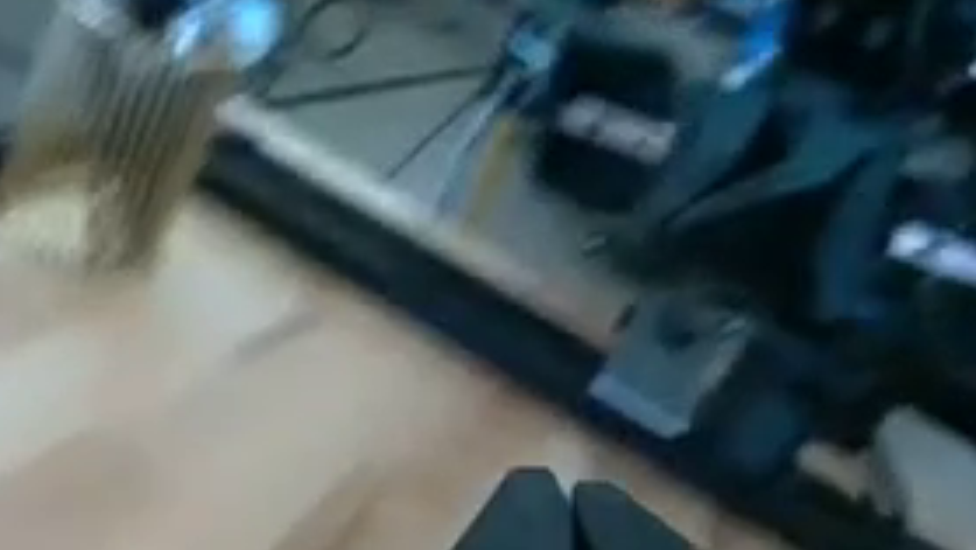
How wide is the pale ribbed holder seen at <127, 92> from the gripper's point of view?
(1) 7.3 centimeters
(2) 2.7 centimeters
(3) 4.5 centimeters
1
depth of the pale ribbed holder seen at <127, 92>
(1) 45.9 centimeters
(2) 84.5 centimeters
1
